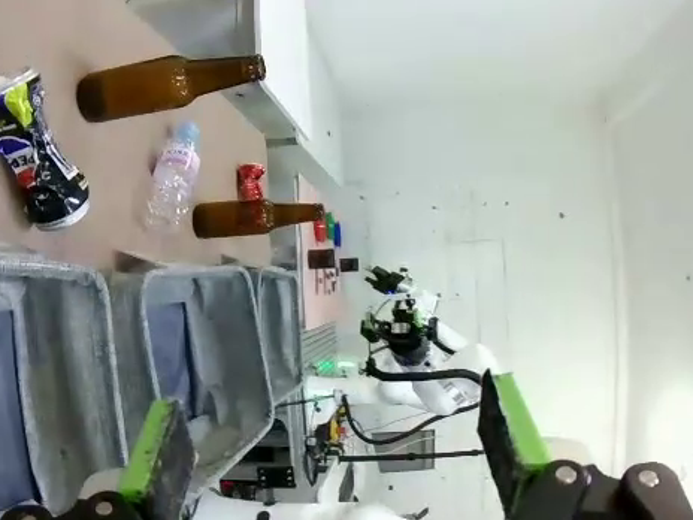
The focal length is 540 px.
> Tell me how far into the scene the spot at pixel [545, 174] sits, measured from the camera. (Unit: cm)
357.5 cm
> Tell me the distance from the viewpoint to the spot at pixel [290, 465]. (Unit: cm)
209.0 cm
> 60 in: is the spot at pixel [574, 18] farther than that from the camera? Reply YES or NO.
YES
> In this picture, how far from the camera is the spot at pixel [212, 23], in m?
2.032 m
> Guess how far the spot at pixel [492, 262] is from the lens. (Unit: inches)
141.1 in
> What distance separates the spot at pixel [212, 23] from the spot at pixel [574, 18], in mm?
1835 mm
